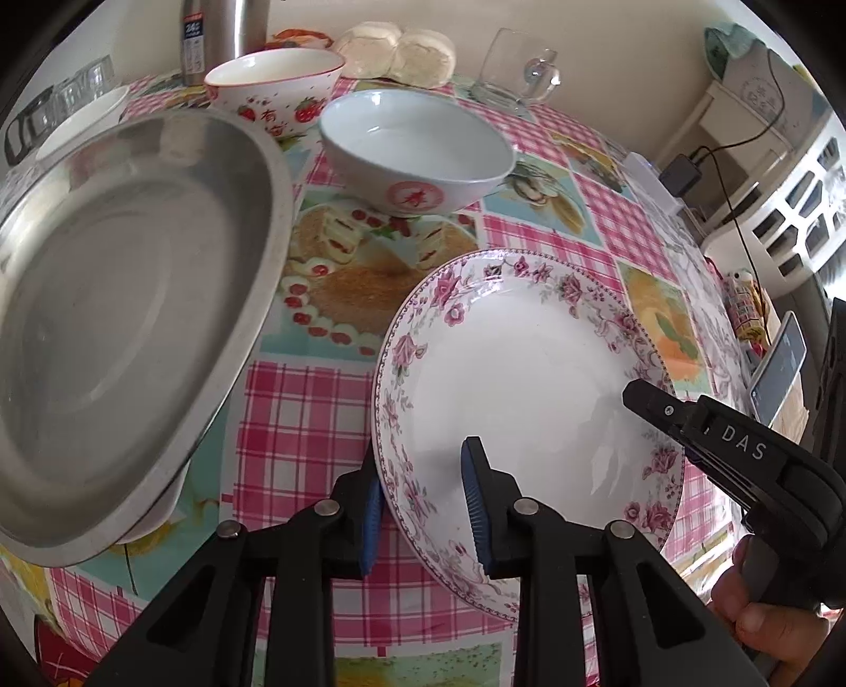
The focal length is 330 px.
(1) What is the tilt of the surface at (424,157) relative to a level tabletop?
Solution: 9°.
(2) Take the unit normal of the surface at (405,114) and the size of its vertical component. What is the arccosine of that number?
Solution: 48°.
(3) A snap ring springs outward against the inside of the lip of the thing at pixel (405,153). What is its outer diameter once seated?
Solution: 0.107 m.
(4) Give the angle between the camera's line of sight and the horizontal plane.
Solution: 60°.
